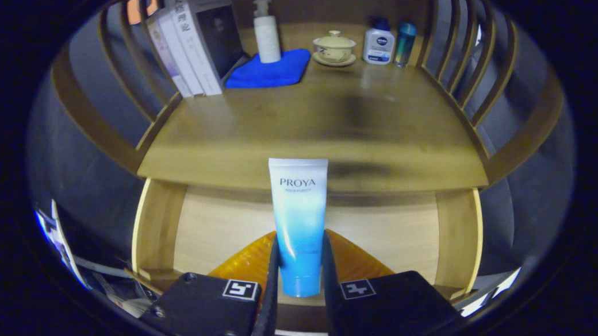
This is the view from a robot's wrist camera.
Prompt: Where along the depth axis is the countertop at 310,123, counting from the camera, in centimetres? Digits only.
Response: 23

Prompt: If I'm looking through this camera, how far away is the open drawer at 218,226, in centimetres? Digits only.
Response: 28

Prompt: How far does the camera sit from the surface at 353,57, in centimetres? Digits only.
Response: 30

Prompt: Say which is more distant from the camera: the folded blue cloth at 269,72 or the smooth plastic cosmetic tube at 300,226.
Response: folded blue cloth

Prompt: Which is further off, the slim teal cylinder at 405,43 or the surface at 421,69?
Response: surface at 421,69

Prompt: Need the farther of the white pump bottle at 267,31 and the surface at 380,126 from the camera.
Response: white pump bottle at 267,31

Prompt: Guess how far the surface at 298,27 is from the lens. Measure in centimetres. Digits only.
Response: 27

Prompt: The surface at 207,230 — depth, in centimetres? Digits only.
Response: 28

